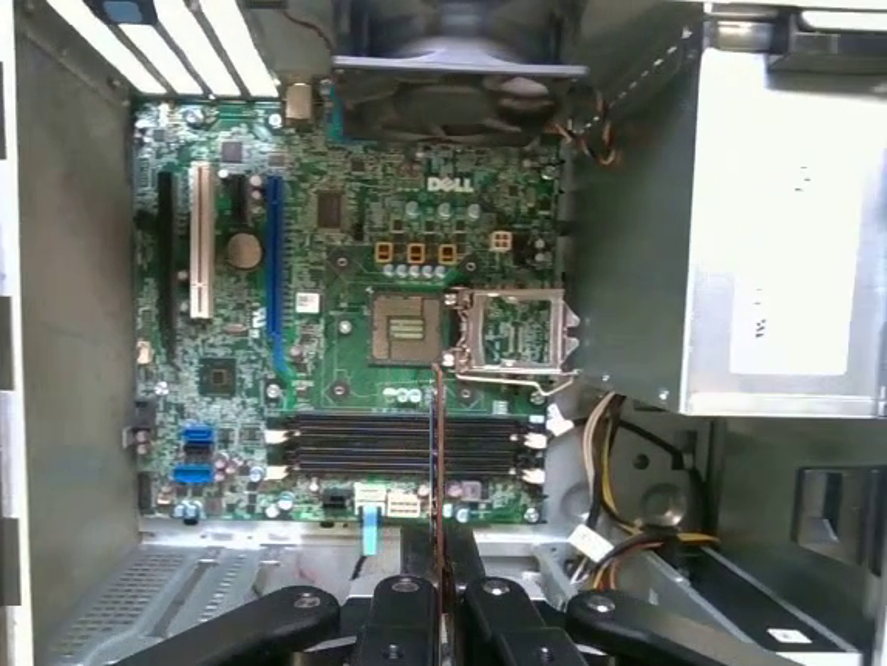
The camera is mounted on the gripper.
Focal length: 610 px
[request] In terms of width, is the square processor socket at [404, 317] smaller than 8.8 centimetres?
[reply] yes
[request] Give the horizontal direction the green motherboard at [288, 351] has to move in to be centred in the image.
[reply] right
